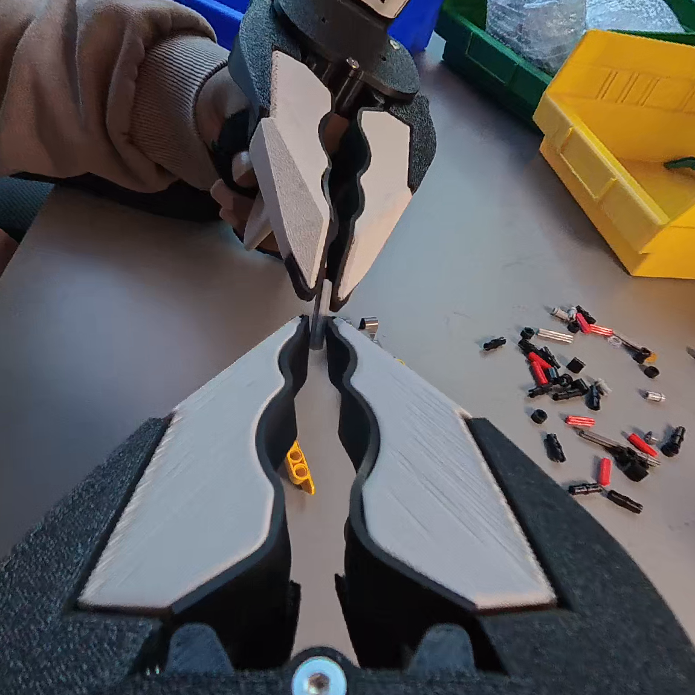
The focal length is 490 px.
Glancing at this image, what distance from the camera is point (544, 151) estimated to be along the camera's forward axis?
49.6cm

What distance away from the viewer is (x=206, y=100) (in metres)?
0.268

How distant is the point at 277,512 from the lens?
7.4cm

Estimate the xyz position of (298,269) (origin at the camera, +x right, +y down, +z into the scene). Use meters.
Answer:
(-0.016, -0.024, 0.155)

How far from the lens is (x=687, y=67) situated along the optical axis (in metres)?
0.476

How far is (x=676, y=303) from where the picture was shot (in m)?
0.385

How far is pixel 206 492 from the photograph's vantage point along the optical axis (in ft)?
0.253

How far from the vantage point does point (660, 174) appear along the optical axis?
0.529 meters

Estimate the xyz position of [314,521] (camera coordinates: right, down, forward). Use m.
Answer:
(-0.015, 0.077, 0.211)

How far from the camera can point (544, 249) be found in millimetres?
394

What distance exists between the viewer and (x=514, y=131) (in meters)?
0.529

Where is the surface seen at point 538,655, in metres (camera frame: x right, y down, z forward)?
(0.023, 0.037, 0.058)
